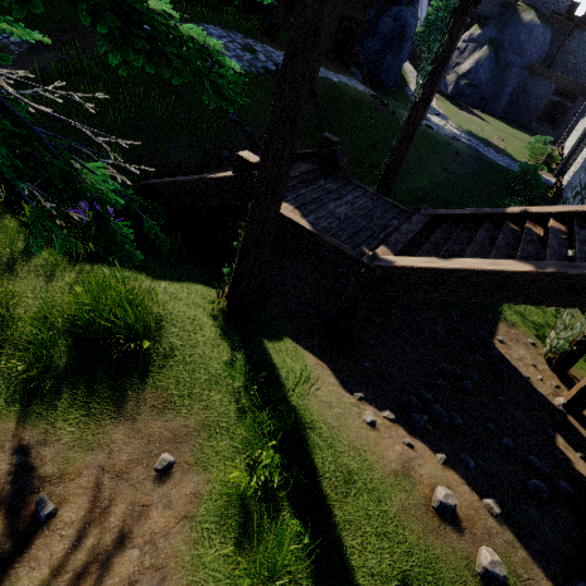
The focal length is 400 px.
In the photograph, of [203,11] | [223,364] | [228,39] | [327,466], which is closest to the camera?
[327,466]

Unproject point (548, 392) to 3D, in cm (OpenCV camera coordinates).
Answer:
(600, 233, 896)

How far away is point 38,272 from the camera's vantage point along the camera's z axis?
6.50 metres

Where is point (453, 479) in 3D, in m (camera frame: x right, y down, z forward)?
(2.12, 2.45, 5.15)

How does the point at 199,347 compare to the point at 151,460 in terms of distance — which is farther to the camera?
the point at 199,347

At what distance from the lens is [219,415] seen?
5027 millimetres

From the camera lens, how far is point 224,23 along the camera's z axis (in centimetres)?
1506

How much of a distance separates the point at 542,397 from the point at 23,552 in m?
9.44

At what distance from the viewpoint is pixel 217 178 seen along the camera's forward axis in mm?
7168

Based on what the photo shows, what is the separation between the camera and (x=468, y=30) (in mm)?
46223

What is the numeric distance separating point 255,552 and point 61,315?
407 cm

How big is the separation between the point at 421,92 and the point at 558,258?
5255mm

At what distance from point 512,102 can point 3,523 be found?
54.5 m

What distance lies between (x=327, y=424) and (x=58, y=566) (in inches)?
118

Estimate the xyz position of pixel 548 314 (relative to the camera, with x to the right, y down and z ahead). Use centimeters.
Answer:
(808, 68, 1205)

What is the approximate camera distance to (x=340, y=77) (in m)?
18.8

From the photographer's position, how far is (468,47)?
4429cm

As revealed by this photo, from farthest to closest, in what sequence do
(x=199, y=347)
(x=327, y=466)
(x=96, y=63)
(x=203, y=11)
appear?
1. (x=203, y=11)
2. (x=96, y=63)
3. (x=199, y=347)
4. (x=327, y=466)

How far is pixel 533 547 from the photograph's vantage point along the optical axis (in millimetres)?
4851

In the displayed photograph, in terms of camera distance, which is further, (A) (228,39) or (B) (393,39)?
(B) (393,39)

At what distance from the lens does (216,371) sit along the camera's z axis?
543 centimetres

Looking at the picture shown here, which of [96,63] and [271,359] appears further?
[96,63]

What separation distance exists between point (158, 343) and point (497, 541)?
16.2 feet
